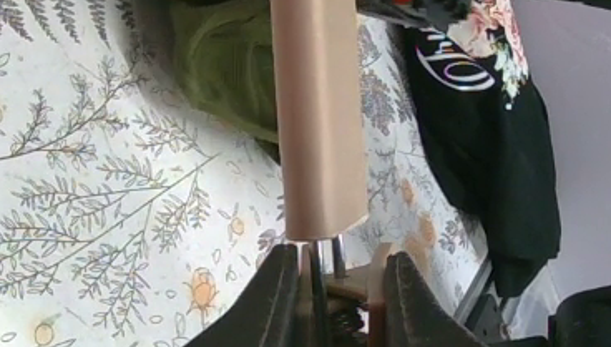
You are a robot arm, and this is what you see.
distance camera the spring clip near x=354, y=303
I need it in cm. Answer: about 13.0 cm
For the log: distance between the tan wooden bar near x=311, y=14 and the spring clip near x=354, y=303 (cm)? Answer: about 5.2 cm
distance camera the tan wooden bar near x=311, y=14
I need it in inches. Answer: about 4.8 in
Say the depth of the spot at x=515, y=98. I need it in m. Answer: about 0.688 m
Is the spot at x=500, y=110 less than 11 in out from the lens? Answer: no
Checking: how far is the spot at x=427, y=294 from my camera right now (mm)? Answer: about 112 mm
